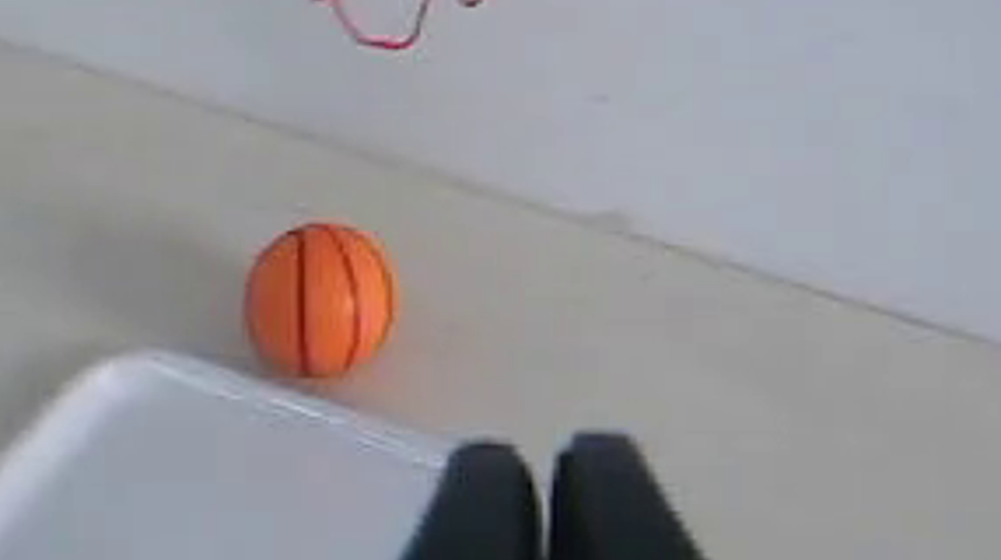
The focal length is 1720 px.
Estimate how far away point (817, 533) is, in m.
0.638
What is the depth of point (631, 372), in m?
0.702
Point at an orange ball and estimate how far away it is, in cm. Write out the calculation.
Position in the image: (323, 288)
Edges: (320, 225), (320, 376)
Span in the image = 376 - 225 = 151 px
True span: about 5.8 cm
Distance from the camera = focal length * true span / span in the image = 1720 * 5.8 / 151 = 66.1 cm
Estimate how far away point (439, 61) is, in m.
0.774
